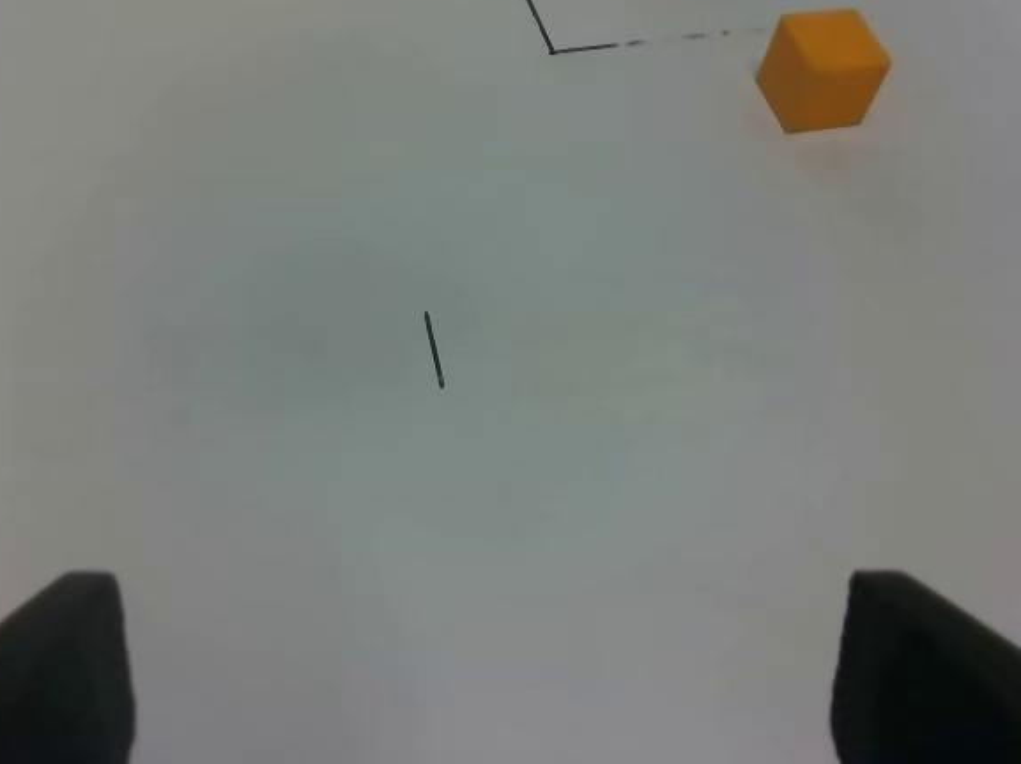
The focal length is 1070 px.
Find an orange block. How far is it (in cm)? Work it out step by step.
Location: (827, 64)
Edges: (757, 76), (891, 64)
Size in pixels = sqrt((891 - 757)^2 + (76 - 64)^2) = 135 px
Real size ≈ 6.3 cm
Depth = focal length * real size / size in pixels = 1070 * 6.3 / 135 = 49.9 cm
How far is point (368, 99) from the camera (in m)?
0.516
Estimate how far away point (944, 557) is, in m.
0.396
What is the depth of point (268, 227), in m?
0.467
